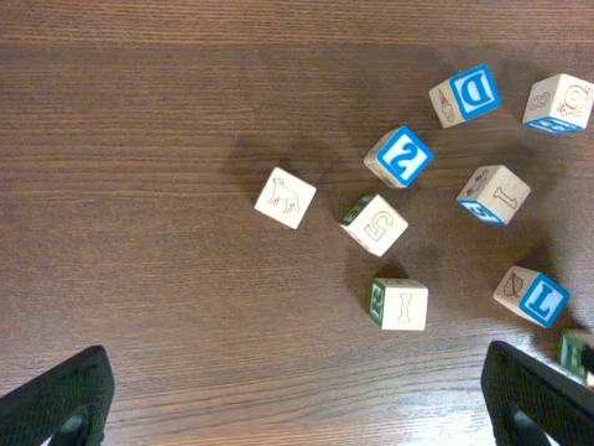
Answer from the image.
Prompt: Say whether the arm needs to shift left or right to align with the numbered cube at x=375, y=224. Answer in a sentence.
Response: Relative to the gripper, the numbered cube at x=375, y=224 is on the right.

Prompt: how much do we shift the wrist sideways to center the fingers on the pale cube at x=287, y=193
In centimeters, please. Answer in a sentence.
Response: The left/right gap between the gripper fingers and the pale cube at x=287, y=193 measures 0.8 cm left.

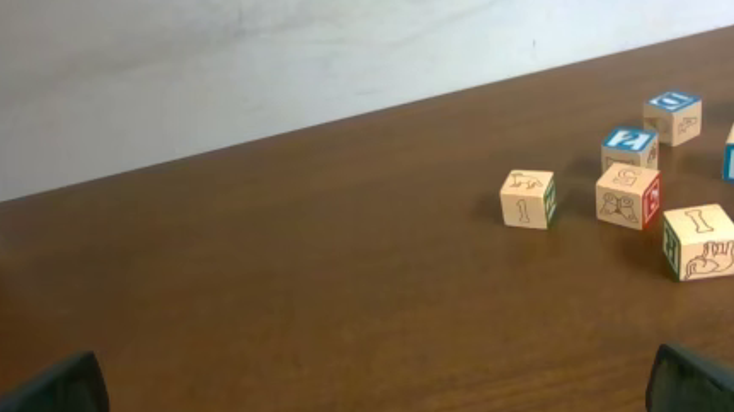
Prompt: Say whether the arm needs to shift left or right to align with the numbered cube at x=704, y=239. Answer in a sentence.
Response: Relative to the gripper, the numbered cube at x=704, y=239 is on the right.

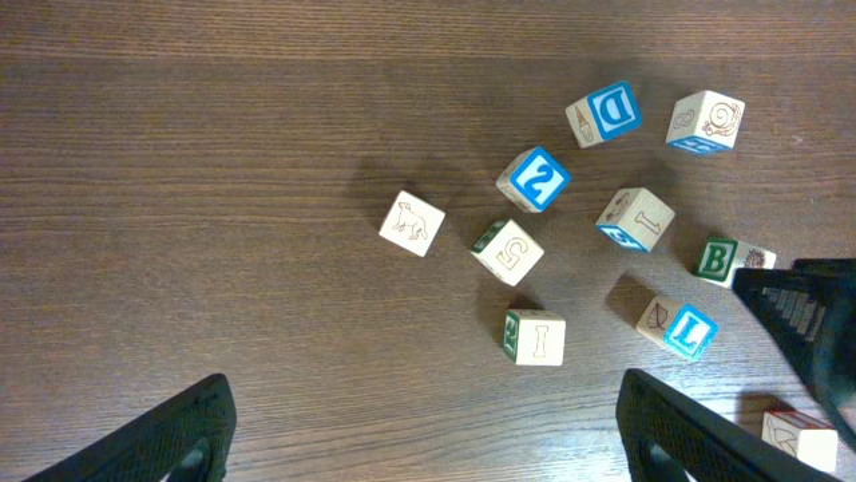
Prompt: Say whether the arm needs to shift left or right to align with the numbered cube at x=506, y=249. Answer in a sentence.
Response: Relative to the gripper, the numbered cube at x=506, y=249 is on the right.

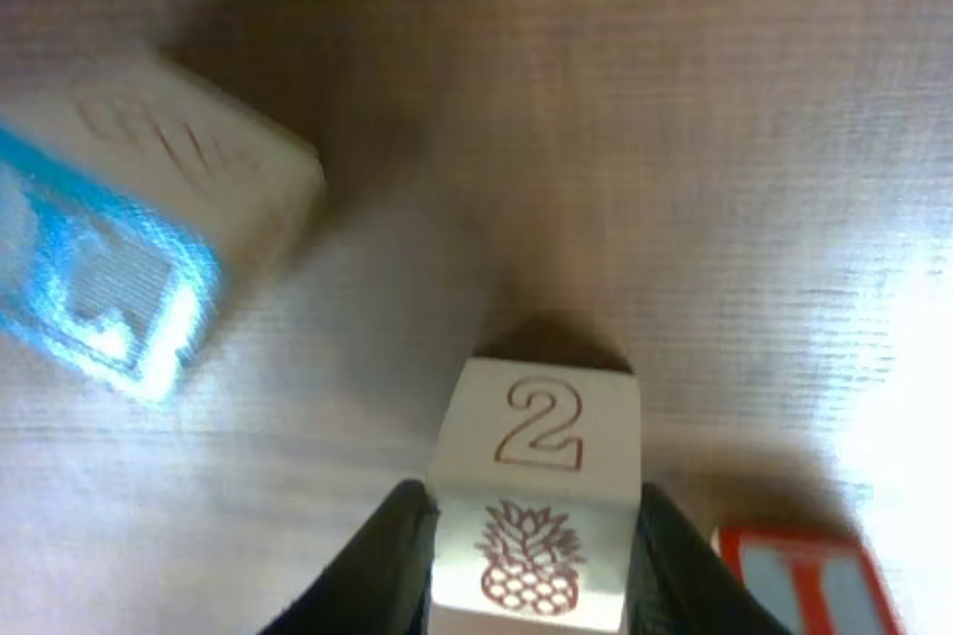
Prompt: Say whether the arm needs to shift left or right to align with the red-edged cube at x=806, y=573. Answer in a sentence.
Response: Relative to the gripper, the red-edged cube at x=806, y=573 is on the right.

